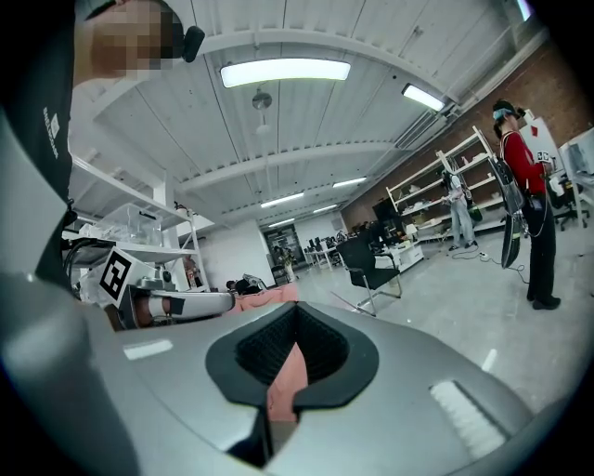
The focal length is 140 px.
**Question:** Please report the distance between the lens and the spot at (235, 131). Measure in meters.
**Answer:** The depth of the spot at (235, 131) is 1.626 meters.

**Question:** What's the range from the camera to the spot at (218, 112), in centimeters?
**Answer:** In camera coordinates, the spot at (218, 112) has a depth of 124.9 centimeters.

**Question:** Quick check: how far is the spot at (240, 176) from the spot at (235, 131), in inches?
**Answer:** The real-world distance between the spot at (240, 176) and the spot at (235, 131) is approximately 44.4 inches.

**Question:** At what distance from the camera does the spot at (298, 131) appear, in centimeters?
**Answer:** In this image, the depth of the spot at (298, 131) is roughly 202.8 centimeters.

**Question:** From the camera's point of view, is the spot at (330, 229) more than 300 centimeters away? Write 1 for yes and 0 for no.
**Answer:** 1

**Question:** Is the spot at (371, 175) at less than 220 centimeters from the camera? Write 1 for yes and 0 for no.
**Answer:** 0

